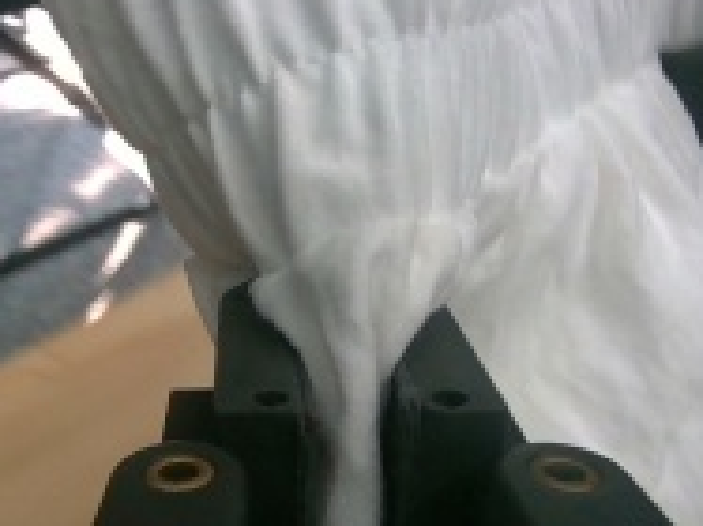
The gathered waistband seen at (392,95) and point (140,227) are 135 cm apart.
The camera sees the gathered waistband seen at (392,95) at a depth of 10 cm.
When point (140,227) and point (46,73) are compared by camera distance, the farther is point (46,73).
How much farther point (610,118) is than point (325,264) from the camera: 8 cm.
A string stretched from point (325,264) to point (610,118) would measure 10 cm.
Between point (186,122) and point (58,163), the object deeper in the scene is point (58,163).
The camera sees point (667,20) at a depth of 18 cm.
